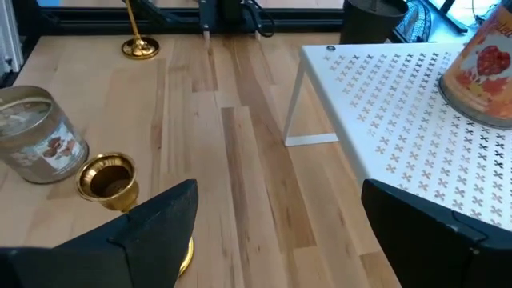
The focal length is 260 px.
Query: Along the gripper's axis, how far is the candle jar at (43,147) ahead of the jaws (centimeters)?
Result: 15.7 cm.
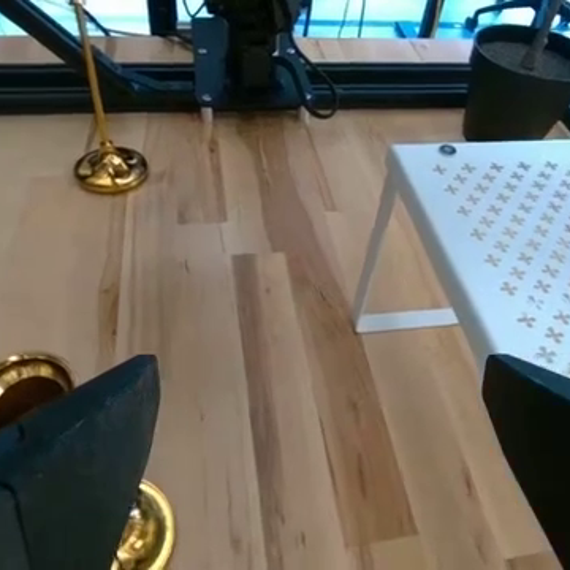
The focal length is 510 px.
Query: Along the gripper's axis, how far is the gold holder at (29,379) ahead of the jaws (centimeters)?
Result: 5.0 cm.
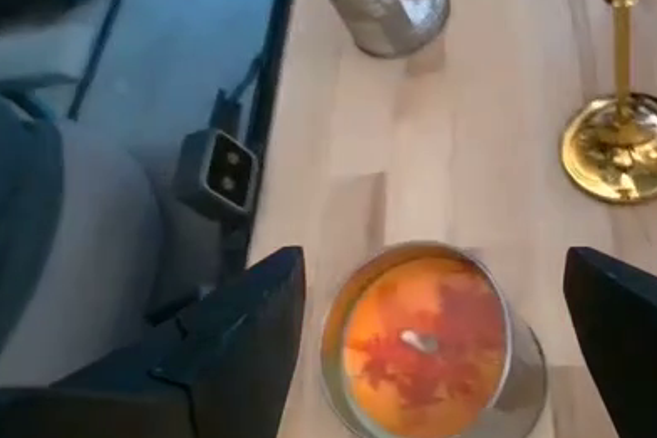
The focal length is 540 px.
Query: Along the gripper's axis, how far is the orange-red candle ahead of the jaws (centimeters)?
Result: 8.3 cm.
